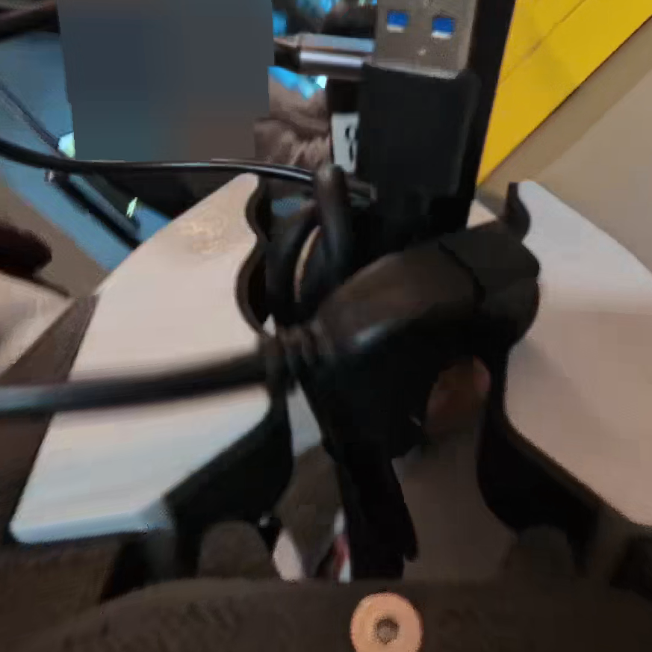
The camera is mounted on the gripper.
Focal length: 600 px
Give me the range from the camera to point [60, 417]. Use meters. 0.081
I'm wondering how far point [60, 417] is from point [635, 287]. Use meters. 0.084
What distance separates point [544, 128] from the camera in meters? 0.451
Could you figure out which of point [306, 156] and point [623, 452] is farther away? point [306, 156]
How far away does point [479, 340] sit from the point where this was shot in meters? 0.094
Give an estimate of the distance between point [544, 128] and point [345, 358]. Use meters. 0.437
